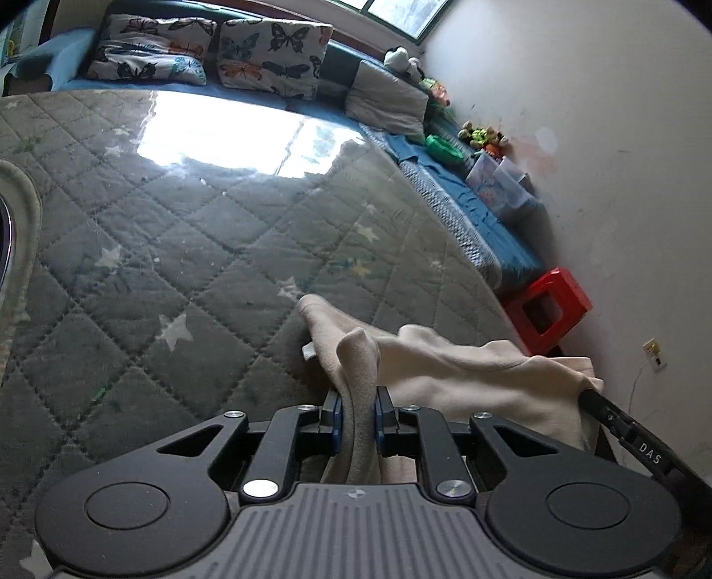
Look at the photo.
How far back from the lens is point 463,179? (in cm) Don't use digits.
one hundred eighty-eight centimetres
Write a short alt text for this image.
Black gripper pinching cream cloth above a grey, star-patterned quilted surface.
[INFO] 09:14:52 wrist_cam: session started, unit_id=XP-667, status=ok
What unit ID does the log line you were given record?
XP-667
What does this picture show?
A gripper is holding a piece of cream-coloured fabric over a grey quilted surface with a star pattern, in a room with a blue sofa.
Determine whether the cream-coloured garment seen at 467,370 or point 204,372 is closer to the camera.
point 204,372
What's the depth to point 556,262? (in cm) Don't use digits.
one hundred seventy-three centimetres
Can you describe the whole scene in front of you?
My gripper's jaws are closed on a cream-coloured cloth at the edge of a grey quilted surface dotted with pale stars. Behind it are blue seating with butterfly-print cushions, some toys and a clear plastic container. A red plastic stool stands near a pale wall on the right, and light from a window reflects off the surface.
